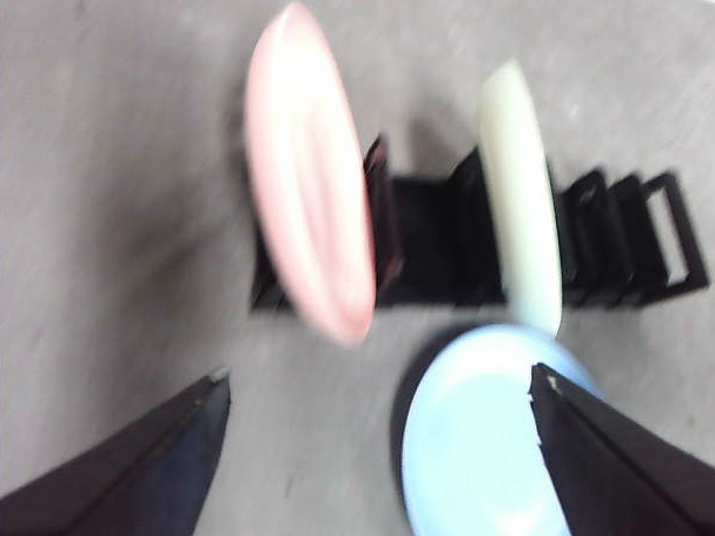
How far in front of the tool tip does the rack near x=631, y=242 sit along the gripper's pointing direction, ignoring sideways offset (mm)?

362

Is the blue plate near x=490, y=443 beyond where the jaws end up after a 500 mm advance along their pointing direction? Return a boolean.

false

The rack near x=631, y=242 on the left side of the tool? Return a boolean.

false

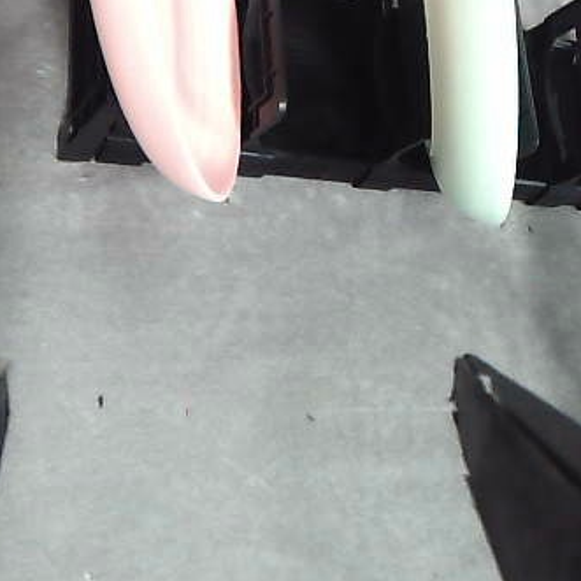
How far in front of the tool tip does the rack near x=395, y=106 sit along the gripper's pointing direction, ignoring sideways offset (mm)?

326

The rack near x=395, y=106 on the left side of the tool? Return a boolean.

false

